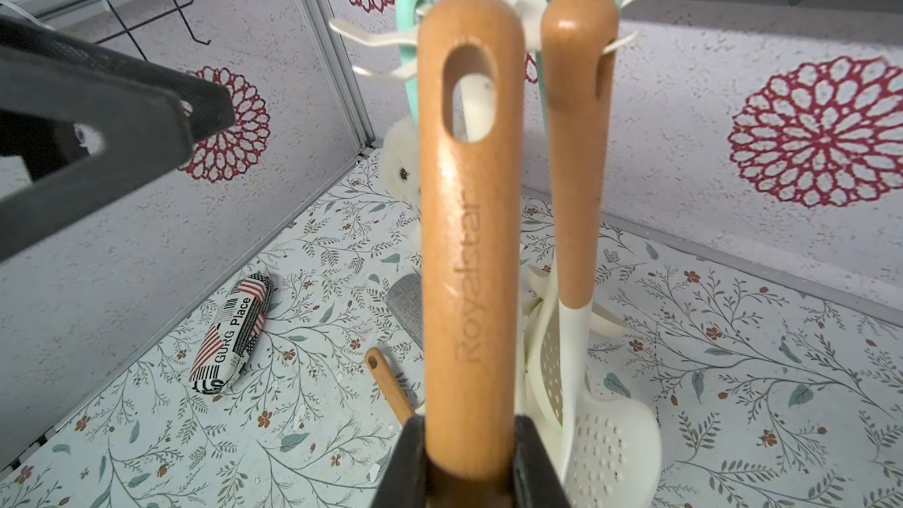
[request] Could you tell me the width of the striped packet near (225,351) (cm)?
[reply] 6.3
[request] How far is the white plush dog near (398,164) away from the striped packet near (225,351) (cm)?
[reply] 31.6
